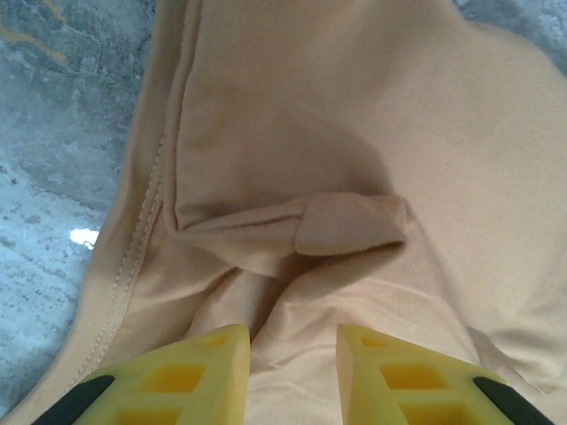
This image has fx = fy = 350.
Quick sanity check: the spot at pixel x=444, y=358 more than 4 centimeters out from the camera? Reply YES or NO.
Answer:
YES
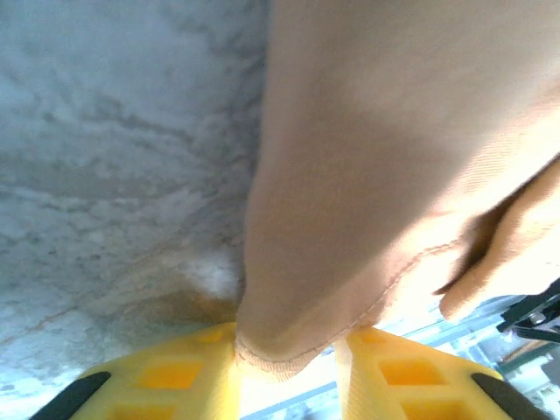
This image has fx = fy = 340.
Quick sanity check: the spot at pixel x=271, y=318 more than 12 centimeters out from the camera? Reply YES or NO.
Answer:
NO
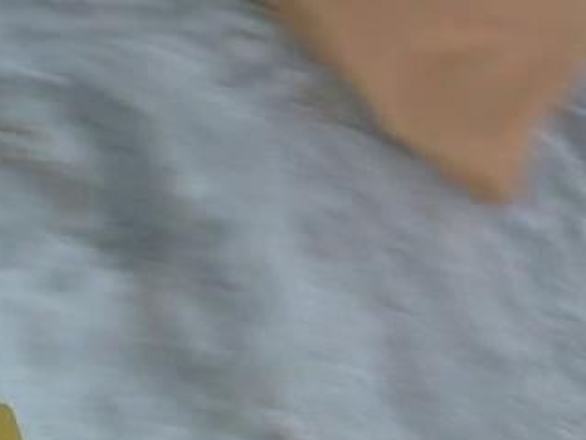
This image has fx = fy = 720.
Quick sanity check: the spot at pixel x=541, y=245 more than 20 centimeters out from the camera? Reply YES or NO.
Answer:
YES
